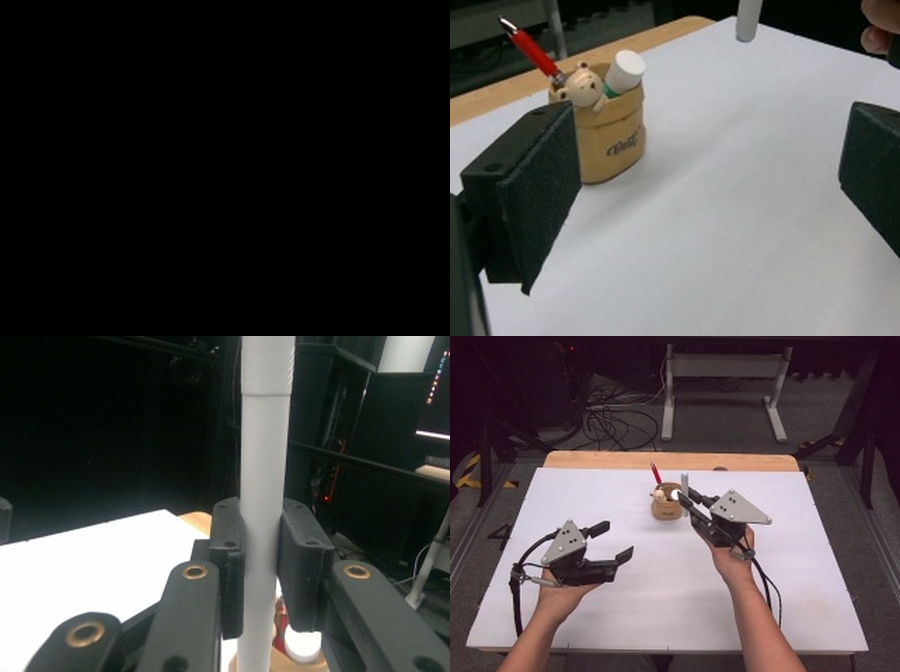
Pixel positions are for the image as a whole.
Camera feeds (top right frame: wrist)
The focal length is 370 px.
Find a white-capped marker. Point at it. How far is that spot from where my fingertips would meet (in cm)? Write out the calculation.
Where the fingertips would meet: pixel (700, 125), depth ≈ 10.8 cm
White-capped marker: pixel (625, 72), depth ≈ 27.9 cm
Ahead = object depth - fingertip depth = 27.9 - 10.8 = 17.1 cm
Right of the fingertips ≈ -4.9 cm
Down from the fingertips ≈ -4.8 cm
Straight-line distance = √(ahead² + right² + down²) = √(17.1² + (-4.9)² + (-4.8)²) = 18.4 cm
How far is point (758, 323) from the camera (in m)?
0.224
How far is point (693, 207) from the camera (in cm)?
29.9
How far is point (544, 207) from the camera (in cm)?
8.3
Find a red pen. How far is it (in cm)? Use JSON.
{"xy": [528, 48], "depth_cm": 28.1}
